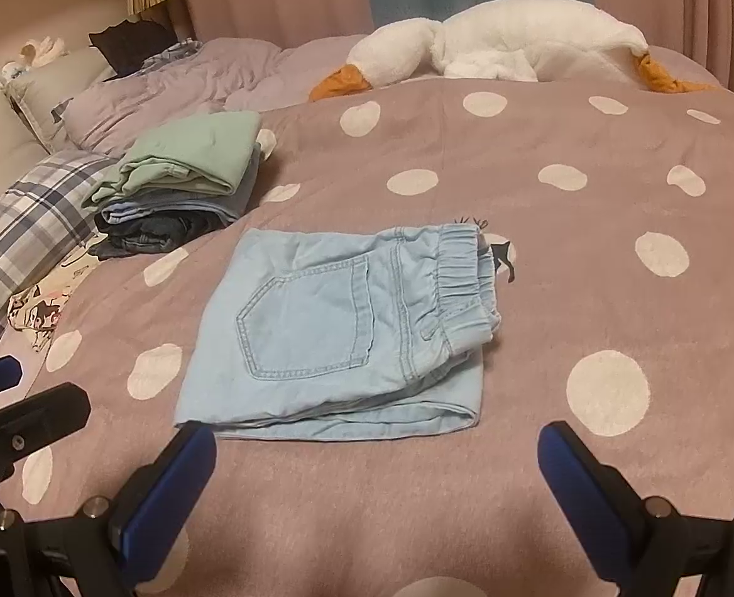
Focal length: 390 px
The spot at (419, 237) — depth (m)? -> Somewhere near 0.321 m.
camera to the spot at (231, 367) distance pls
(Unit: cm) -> Around 29.0 cm.
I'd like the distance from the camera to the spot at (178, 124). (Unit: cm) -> Estimated at 50.9 cm.
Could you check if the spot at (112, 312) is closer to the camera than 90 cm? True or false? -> True.
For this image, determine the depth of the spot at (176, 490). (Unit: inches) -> 3.1 in or so.
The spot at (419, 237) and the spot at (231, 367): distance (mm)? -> roughly 188 mm
